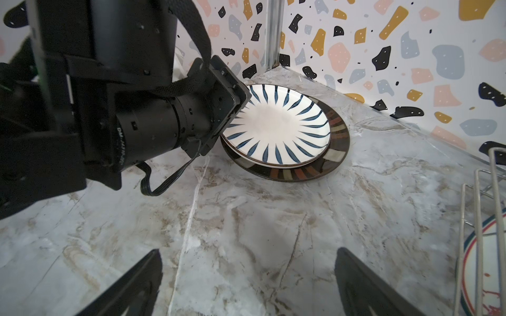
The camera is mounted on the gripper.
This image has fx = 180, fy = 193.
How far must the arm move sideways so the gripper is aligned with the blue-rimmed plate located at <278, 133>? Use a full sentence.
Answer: The TCP must translate sideways to align with the blue-rimmed plate located at <278, 133>, by 53 millimetres to the right.
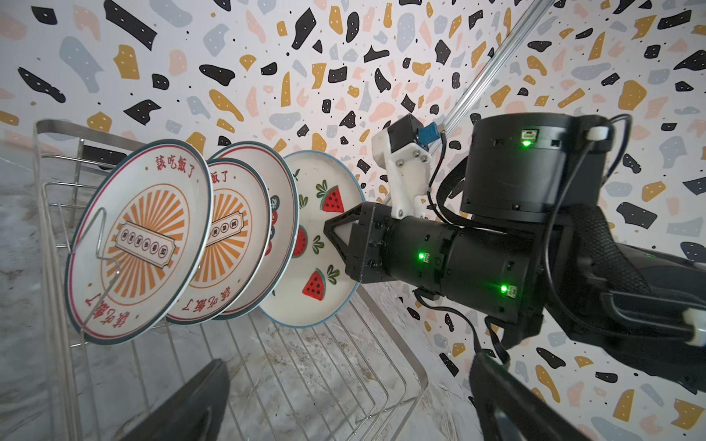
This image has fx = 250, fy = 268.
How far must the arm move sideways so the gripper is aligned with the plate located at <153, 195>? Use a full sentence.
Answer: The TCP must translate sideways to align with the plate located at <153, 195>, by 195 millimetres to the left.
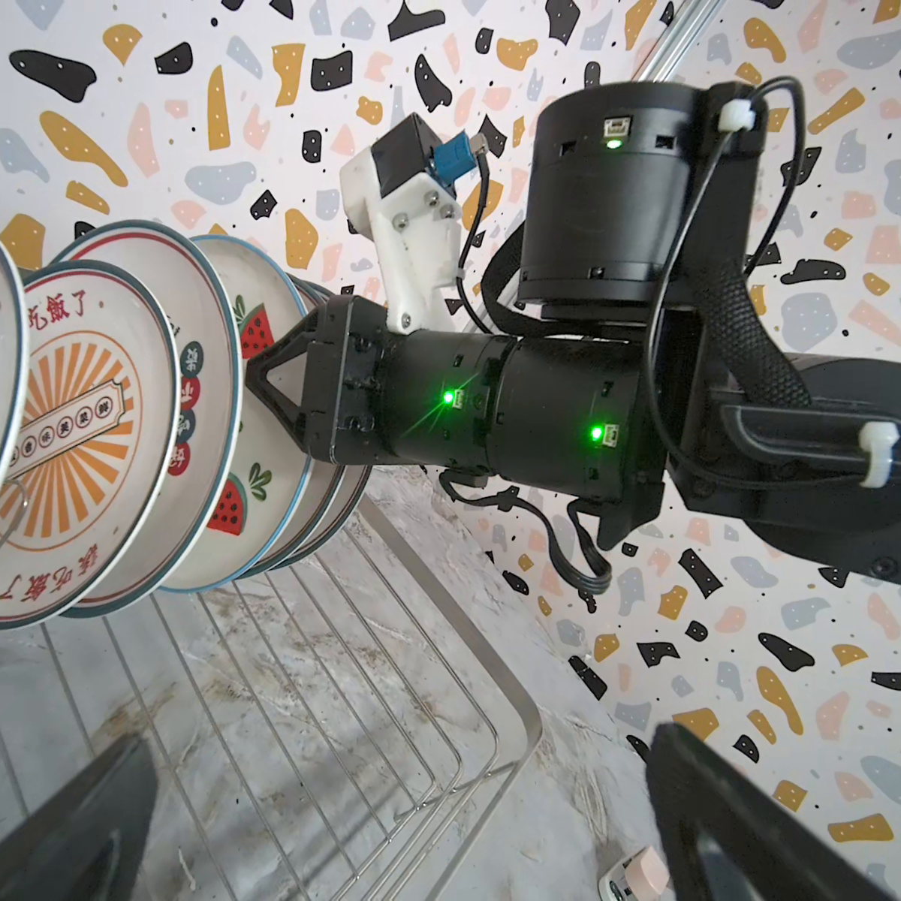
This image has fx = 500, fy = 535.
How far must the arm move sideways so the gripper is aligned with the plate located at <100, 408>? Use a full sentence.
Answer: The TCP must translate sideways to align with the plate located at <100, 408>, by 151 millimetres to the left.
